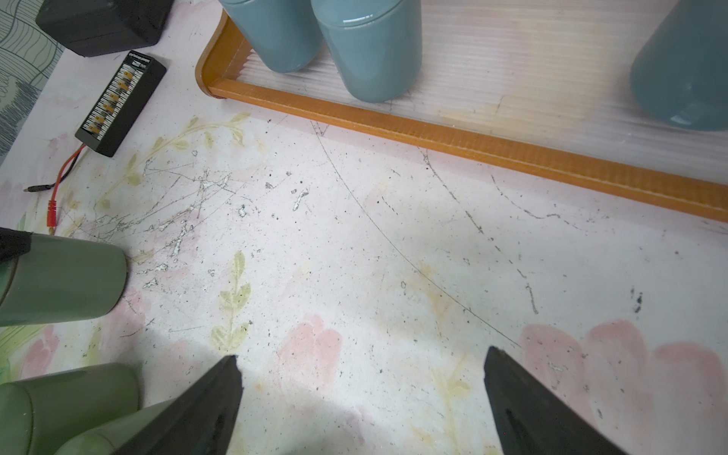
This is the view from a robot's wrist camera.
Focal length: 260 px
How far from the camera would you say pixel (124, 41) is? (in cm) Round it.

Roughly 39 cm.

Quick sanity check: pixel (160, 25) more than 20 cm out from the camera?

Yep.

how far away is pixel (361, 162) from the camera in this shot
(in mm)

Roughly 242 mm from the viewpoint.

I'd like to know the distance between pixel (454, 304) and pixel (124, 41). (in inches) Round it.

Estimated: 23 in.

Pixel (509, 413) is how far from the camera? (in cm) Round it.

Roughly 8 cm from the viewpoint.

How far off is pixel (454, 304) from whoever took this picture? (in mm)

Estimated at 189 mm.

